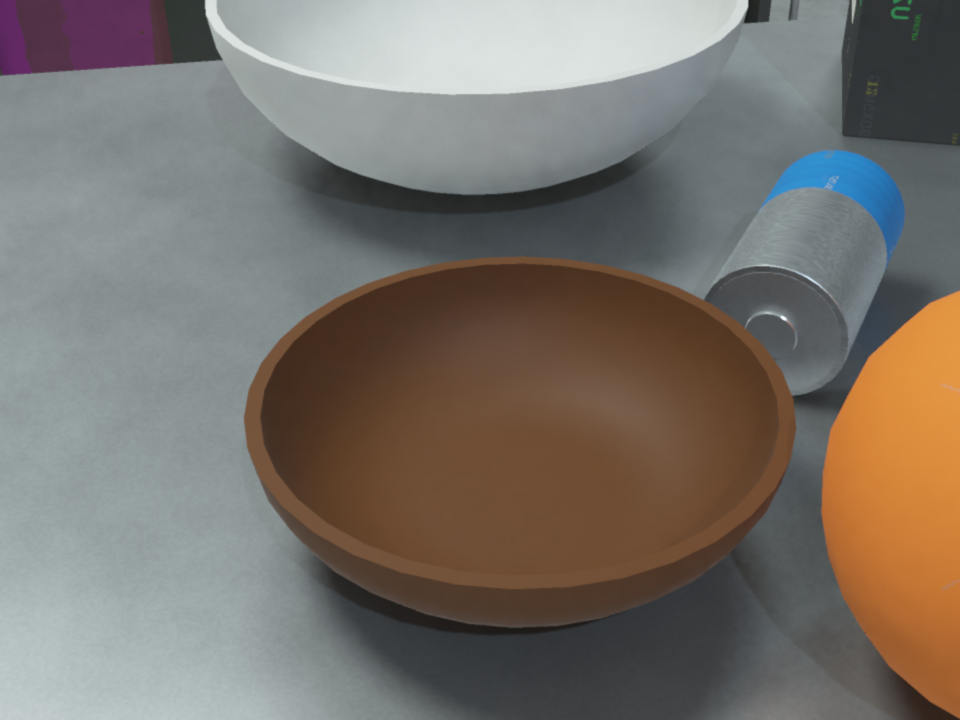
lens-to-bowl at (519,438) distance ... 27.2 centimetres
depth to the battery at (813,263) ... 27.5 centimetres
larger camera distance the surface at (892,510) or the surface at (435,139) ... the surface at (435,139)
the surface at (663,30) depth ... 40.9 centimetres
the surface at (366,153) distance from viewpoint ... 33.3 centimetres
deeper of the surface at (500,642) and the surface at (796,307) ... the surface at (796,307)
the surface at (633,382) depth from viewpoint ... 27.8 centimetres
